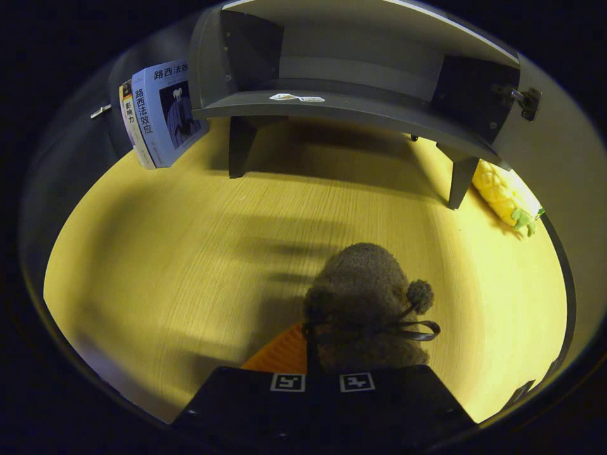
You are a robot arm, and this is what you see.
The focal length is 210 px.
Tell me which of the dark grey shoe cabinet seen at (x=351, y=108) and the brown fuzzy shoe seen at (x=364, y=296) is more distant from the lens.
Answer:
the dark grey shoe cabinet
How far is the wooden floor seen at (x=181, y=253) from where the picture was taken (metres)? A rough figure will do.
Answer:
0.20 m
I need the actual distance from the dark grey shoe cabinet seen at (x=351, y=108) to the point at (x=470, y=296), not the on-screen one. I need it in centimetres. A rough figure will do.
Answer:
26 cm
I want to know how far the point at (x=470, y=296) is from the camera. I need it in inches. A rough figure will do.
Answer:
6 in
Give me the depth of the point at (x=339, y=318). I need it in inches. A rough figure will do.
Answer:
4 in
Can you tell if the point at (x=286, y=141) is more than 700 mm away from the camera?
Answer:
no
